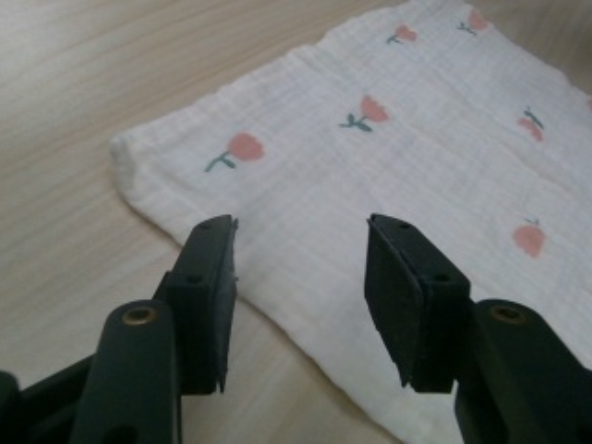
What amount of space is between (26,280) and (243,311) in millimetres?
73

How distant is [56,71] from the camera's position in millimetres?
168

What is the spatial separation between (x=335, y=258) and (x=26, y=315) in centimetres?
11.2

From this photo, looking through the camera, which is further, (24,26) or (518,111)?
(518,111)

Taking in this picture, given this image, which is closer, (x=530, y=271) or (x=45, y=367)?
(x=45, y=367)

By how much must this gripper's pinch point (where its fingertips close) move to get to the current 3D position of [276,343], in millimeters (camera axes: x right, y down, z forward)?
(-7, 35, 27)

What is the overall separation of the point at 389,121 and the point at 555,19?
24.1cm

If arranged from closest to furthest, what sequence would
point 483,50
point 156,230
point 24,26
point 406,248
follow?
point 406,248 → point 156,230 → point 24,26 → point 483,50

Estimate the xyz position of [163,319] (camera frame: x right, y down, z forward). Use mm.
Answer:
(-22, 16, 66)

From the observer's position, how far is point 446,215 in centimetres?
19.7

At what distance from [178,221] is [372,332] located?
0.085 metres

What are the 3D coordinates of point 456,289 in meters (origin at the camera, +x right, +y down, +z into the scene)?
(0.028, 0.012, 0.074)

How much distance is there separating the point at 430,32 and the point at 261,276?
0.221 metres

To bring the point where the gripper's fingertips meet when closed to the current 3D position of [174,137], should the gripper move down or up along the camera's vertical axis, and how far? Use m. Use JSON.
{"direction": "up", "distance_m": 0.044}

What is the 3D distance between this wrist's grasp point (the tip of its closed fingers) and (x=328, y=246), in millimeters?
55

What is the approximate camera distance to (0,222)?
0.130 metres

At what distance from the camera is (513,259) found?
196 mm

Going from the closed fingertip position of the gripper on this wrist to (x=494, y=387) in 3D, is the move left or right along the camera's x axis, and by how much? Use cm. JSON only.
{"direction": "right", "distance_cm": 2.9}

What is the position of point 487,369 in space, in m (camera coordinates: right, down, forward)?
(0.030, 0.023, 0.065)

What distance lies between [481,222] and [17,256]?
19.8 centimetres

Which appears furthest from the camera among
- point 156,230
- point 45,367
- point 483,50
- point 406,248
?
point 483,50

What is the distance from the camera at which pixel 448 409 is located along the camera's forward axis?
5.84 inches

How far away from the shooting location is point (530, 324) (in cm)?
6.9

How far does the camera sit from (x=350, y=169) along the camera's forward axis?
19.3 cm

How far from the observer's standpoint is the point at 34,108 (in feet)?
0.510

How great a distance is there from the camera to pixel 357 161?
196 millimetres

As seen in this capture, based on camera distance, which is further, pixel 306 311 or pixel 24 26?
pixel 24 26
